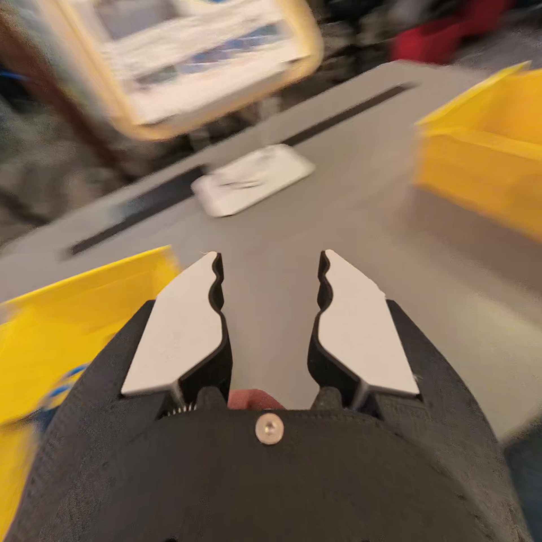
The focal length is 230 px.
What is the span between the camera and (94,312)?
1.103ft

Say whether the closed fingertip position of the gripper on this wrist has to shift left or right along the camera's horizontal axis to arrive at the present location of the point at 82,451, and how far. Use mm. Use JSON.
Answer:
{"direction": "left", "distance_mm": 41}

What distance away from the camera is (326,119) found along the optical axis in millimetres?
591

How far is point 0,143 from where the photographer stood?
3.520 m

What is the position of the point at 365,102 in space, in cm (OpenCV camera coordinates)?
(24.8, -44.2, 59.8)

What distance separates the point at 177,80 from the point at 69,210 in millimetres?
2361

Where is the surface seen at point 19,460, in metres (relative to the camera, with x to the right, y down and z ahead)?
(-0.262, 0.198, 0.237)

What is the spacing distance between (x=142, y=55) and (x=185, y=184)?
25.0 cm

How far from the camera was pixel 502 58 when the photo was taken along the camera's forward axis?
1.993 m

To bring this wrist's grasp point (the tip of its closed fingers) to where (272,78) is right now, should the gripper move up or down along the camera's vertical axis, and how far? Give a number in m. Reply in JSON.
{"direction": "up", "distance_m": 0.288}

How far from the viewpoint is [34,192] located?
92.60 inches

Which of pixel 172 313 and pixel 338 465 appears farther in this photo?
pixel 172 313

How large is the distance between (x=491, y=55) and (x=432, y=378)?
11.258 ft

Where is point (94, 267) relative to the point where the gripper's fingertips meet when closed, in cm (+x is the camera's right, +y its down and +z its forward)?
(-35.2, 0.3, 31.0)

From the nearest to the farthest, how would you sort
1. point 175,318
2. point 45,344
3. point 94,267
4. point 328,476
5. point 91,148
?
1. point 328,476
2. point 175,318
3. point 45,344
4. point 94,267
5. point 91,148

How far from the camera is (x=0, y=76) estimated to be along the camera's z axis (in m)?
4.108

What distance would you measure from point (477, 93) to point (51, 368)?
2.342ft

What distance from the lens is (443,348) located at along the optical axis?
9.86 inches

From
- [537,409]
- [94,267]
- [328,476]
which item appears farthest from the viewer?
[94,267]

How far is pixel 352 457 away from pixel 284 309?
27.3 centimetres

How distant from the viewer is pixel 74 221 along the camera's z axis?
566 millimetres

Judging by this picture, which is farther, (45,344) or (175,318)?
(45,344)

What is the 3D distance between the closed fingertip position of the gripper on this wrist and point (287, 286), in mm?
198

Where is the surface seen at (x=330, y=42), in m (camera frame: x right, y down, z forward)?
(0.841, -3.238, 3.218)

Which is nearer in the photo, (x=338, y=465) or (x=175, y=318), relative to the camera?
(x=338, y=465)

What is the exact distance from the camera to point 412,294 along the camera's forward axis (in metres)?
0.291

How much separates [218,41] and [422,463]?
0.498 m
